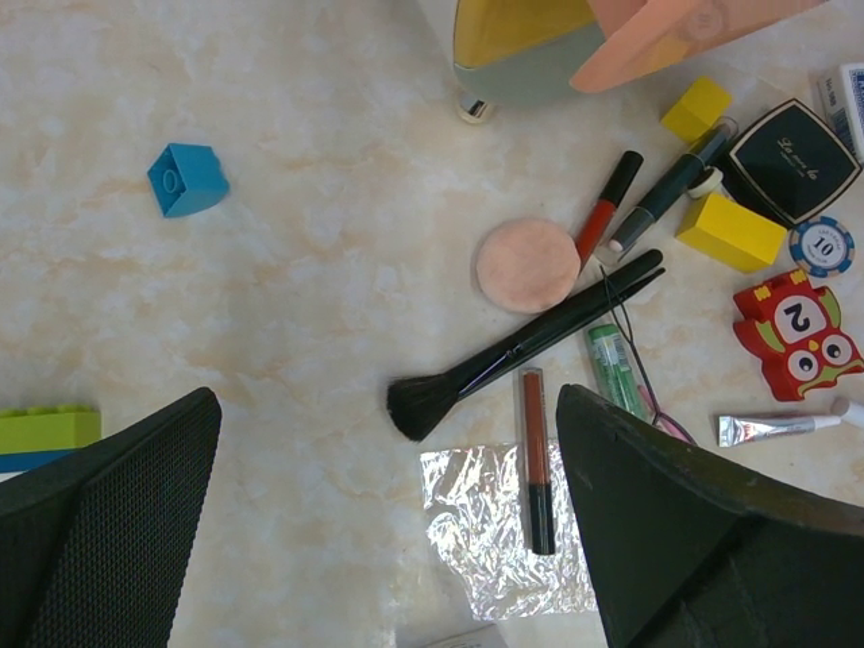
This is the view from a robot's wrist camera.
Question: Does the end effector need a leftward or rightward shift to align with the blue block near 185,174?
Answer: My answer: left.

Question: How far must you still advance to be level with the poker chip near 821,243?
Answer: The poker chip near 821,243: 19.1 cm.

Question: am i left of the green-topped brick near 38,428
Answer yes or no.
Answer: No.

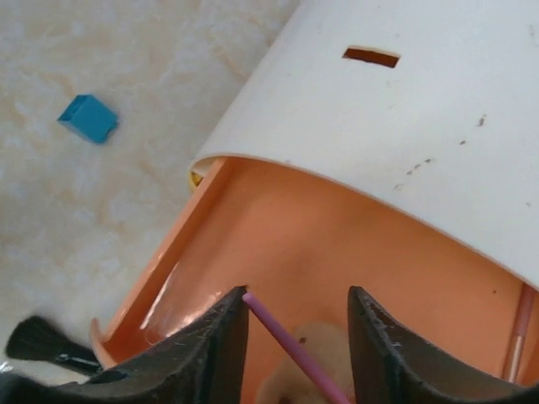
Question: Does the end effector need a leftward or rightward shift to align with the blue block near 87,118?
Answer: My answer: left.

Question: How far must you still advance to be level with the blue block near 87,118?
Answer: The blue block near 87,118: 22.6 cm.

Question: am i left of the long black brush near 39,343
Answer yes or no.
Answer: No.

